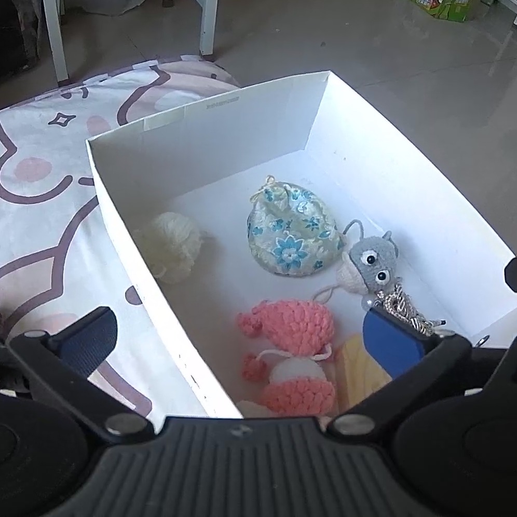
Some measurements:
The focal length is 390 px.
Operator: Imagine someone sliding the crochet pouch over to the white box at (199, 159). Right or left, in the image?
Robot: Left
Operator: Is the crochet pouch wider than a width of 200 mm?
Robot: No
